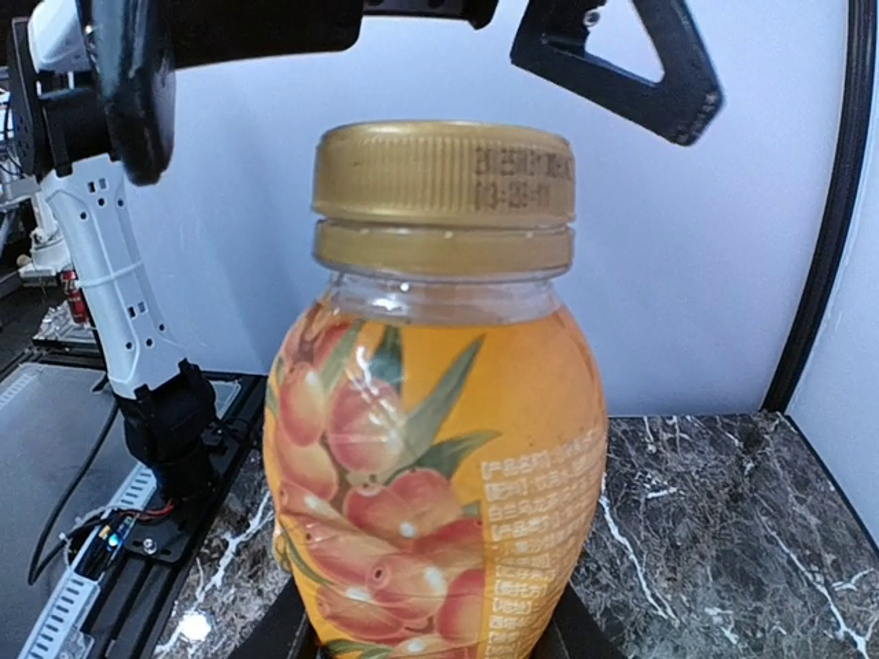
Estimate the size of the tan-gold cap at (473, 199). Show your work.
Actual span ≈ 3.7 cm
Edge pixels: (315, 199), (574, 199)
Span in the image = 574 - 315 = 259 px
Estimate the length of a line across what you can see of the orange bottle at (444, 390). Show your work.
Actual span ≈ 5.1 cm
Edge pixels: (269, 390), (600, 390)
Span in the image = 600 - 269 = 331 px
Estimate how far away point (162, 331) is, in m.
0.354
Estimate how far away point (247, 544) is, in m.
0.385
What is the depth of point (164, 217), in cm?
52.4
